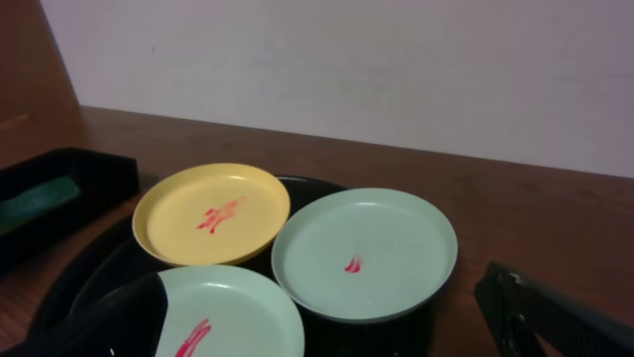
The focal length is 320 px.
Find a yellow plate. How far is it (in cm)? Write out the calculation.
Location: (210, 217)
Edges: (133, 216), (289, 211)
Apparent span = √((289 - 133)² + (216 - 211)²) = 156 px
Real span ≈ 18.1 cm
Depth = focal length · real span / apparent span = 320 · 18.1 / 156 = 37.1 cm
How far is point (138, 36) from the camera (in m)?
0.705
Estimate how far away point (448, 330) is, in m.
0.274
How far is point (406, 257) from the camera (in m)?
0.322
